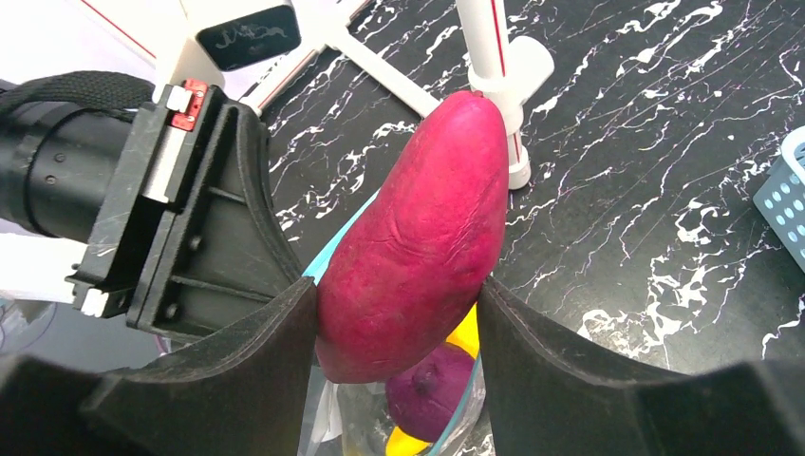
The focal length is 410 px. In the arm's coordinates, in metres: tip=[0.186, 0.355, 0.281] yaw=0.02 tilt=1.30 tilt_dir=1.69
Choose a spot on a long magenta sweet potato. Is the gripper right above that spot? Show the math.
Long magenta sweet potato: at (418, 237)
Where the gripper would land: (397, 284)
Error right in the image ≈ 0.019 m
Error up in the image ≈ 0.003 m
Image right, in the arm's axes = (cos(yaw), sin(yaw)) = (cos(0.02), sin(0.02)) = (1.000, 0.020)
Image up, in the arm's axes = (-sin(yaw), cos(yaw)) = (-0.020, 1.000)
Move = error right × image right + error up × image up = 0.019 × (1.000, 0.020) + 0.003 × (-0.020, 1.000) = (0.019, 0.003) m
Goal = tip + move = (0.186, 0.355) + (0.019, 0.003) = (0.205, 0.358) m
Distance to move = √(0.019² + 0.003²) = 0.019 m
Lined up (within 0.02 m)? 0.019 < 0.02, so yes
